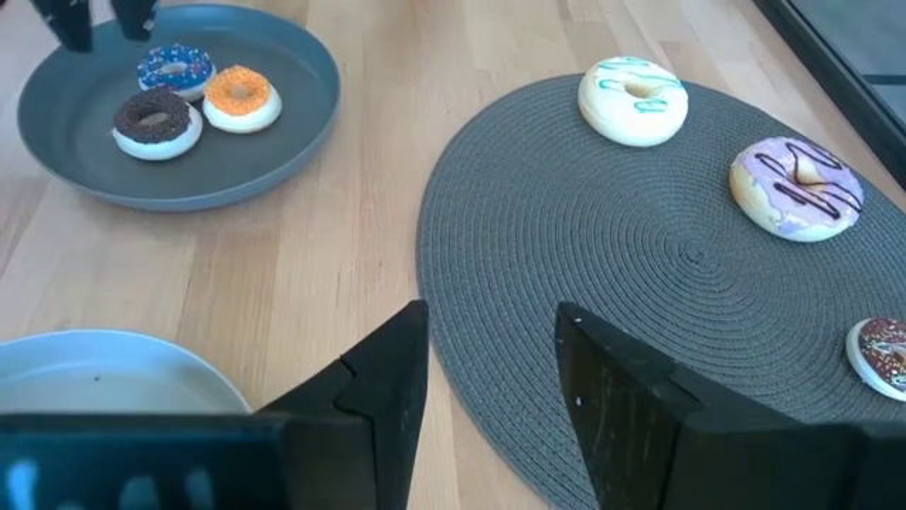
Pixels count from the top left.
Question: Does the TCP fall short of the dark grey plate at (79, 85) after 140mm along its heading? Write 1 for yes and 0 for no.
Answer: 1

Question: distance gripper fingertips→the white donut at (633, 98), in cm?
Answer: That's about 30cm.

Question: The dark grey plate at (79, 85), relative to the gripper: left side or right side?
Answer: Left, no doubt.

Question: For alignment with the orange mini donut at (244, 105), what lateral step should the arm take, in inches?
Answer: Maybe 6in left.

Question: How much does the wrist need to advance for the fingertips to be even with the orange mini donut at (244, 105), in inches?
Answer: Roughly 9in ahead of the tips.

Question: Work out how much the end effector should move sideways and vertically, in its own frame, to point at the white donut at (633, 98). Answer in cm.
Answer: Shift 12cm right and 5cm up.

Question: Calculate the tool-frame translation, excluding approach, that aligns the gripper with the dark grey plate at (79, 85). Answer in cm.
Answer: Move the gripper 27cm left and 6cm up.

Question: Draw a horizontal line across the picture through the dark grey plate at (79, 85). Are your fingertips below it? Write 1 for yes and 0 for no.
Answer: 1.

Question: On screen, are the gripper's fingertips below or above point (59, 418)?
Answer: The gripper's fingertips appear above point (59, 418) in the 2D image.

